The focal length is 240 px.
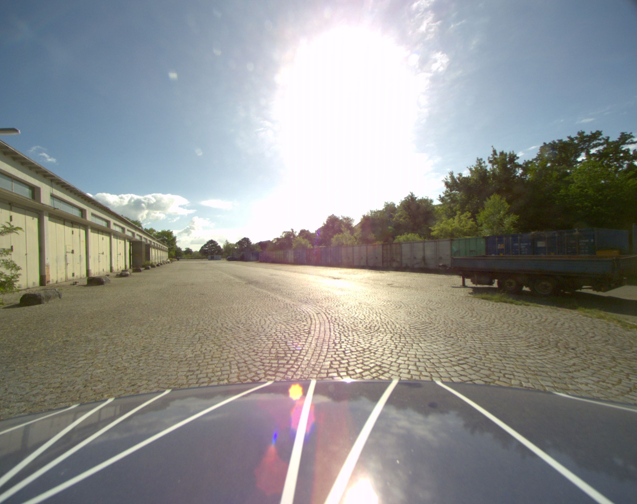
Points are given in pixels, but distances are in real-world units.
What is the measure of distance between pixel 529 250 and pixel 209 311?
694 inches

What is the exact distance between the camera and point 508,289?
360 inches

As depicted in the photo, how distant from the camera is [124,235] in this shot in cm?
2573

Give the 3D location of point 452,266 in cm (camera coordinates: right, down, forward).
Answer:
(591, 63, 1079)

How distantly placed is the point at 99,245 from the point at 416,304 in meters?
24.1

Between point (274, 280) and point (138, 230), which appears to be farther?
point (138, 230)

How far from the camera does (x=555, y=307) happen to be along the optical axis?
7.43 metres

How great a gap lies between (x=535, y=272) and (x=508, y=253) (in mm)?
8742

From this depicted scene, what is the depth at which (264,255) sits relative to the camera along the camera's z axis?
60.3 meters

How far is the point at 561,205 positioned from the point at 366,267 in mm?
24456

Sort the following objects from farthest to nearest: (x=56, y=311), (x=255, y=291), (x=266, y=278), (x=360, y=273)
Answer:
(x=360, y=273), (x=266, y=278), (x=255, y=291), (x=56, y=311)

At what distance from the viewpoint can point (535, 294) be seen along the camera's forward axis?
8.36 meters

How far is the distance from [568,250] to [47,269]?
1062 inches

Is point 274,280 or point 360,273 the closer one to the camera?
point 274,280

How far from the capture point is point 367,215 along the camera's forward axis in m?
59.1

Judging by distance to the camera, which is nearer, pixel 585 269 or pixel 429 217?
pixel 585 269

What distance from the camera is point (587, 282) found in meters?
8.44

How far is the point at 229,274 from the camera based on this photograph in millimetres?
22872

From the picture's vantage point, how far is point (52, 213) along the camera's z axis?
1218cm

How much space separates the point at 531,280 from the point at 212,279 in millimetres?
17946

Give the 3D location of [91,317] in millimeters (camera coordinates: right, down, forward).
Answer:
(-6030, 1738, 6291)

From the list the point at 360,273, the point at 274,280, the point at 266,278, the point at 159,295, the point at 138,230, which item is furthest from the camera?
the point at 138,230

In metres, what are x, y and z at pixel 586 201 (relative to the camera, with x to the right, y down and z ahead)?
(29.66, -5.51, 27.51)
